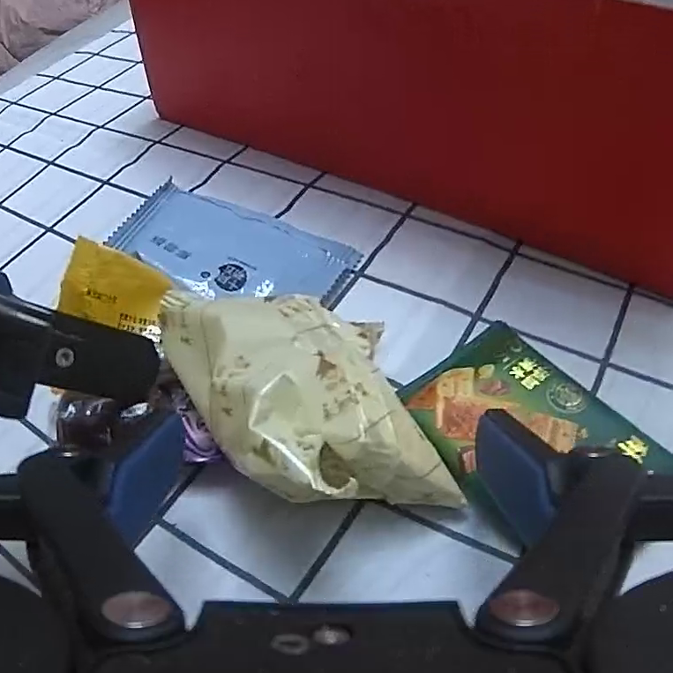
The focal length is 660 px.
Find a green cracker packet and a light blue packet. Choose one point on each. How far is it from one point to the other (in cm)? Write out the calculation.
Green cracker packet: pixel (496, 373), depth ≈ 19.0 cm
Light blue packet: pixel (221, 250), depth ≈ 23.4 cm
Offset in the image plane ≈ 9.6 cm
Depth offset = 23.4 − 19.0 = 4.4 cm
Distance = √(offset in the image plane² + depth offset²) = √(9.6² + 4.4²) = 10.6 cm
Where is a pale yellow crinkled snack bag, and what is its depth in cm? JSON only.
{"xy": [285, 385], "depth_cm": 14.2}
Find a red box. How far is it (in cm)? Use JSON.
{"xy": [564, 110], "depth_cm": 19.8}
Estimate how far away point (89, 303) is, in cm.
18.9
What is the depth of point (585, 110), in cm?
19.4
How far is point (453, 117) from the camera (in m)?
0.230
